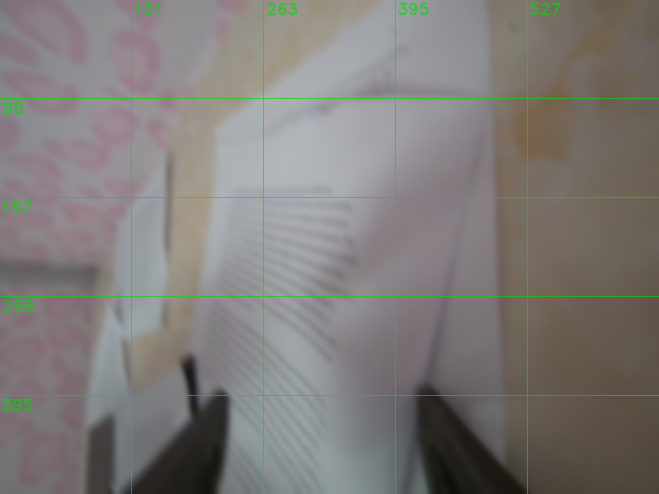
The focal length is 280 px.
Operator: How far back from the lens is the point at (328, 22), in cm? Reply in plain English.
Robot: The camera is separated from the point at (328, 22) by 15.9cm.
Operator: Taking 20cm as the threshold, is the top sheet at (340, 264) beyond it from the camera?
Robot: Nope
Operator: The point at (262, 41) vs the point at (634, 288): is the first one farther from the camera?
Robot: Yep
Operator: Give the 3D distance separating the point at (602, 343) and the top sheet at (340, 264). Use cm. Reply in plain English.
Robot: The distance of the point at (602, 343) from the top sheet at (340, 264) is about 8.8cm.
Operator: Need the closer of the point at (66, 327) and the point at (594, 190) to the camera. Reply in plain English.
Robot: Looking at the point at (66, 327) and the point at (594, 190), the camera sits closer to the point at (594, 190).
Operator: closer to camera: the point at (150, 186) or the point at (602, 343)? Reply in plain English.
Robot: Between the point at (150, 186) and the point at (602, 343), the one more in the foreground is the point at (602, 343).
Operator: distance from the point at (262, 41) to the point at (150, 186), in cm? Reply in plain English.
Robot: The point at (262, 41) and the point at (150, 186) are 28.3cm apart.
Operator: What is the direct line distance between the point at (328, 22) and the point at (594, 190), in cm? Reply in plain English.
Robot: Straight-line distance, the point at (328, 22) to the point at (594, 190): 15.3cm.
